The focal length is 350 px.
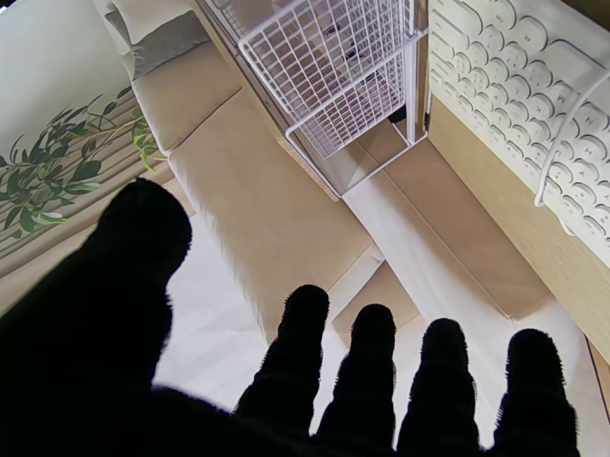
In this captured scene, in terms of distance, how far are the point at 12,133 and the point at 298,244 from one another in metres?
0.71

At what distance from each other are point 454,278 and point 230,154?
1.365 ft

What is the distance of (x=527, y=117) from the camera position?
24.4cm

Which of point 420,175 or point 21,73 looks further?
point 21,73

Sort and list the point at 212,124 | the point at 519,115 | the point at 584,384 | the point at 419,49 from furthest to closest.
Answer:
the point at 212,124
the point at 584,384
the point at 419,49
the point at 519,115

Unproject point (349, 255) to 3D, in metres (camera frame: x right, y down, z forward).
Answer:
(0.071, 0.043, 0.551)

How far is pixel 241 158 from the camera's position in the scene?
607 millimetres

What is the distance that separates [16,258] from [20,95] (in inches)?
16.06

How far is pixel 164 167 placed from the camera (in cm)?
61.8

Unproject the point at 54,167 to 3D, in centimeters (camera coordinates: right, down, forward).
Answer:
(-49.6, -12.2, 70.5)

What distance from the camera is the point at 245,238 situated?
1.884ft

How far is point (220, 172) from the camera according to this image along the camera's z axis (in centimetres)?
60.3

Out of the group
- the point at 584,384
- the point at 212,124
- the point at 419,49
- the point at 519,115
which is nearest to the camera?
the point at 519,115

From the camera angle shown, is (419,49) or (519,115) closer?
(519,115)

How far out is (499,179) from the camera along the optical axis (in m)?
0.34

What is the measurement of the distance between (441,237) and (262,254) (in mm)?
279

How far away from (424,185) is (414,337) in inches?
9.14

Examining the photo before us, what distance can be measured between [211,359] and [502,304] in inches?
16.93

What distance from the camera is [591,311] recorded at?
0.32 m

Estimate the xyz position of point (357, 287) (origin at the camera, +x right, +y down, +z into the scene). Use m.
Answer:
(0.083, 0.092, 0.543)

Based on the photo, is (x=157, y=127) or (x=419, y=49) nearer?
(x=419, y=49)

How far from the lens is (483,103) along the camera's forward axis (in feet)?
0.93

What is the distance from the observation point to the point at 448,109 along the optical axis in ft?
1.21
